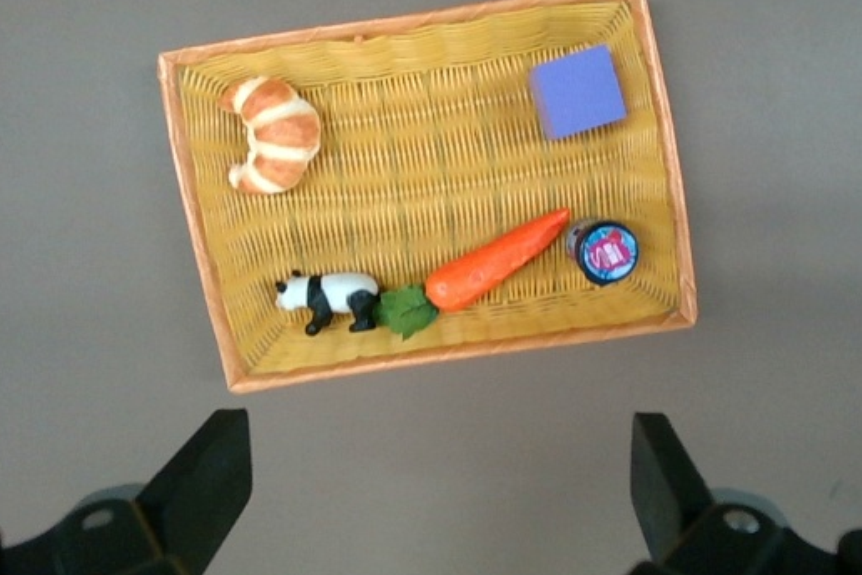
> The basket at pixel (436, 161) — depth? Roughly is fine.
23 in.
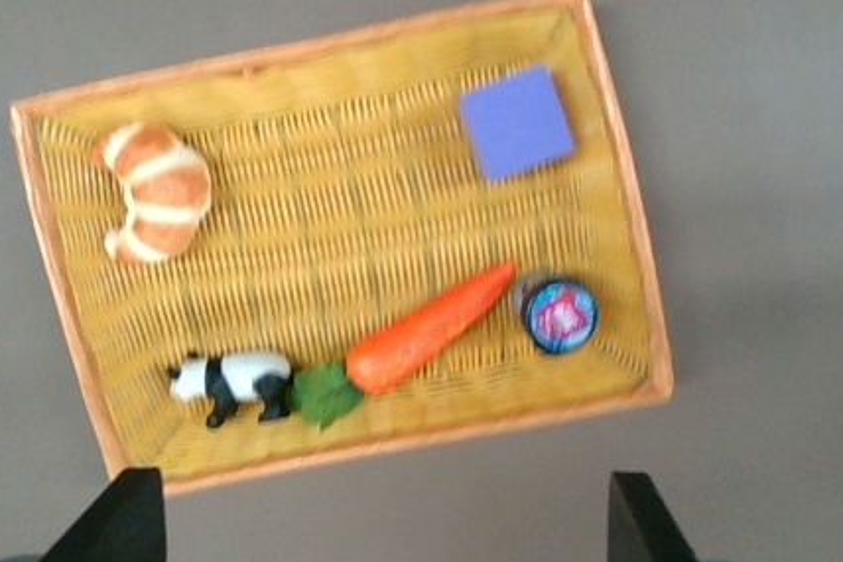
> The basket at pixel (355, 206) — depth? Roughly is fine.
22 in.
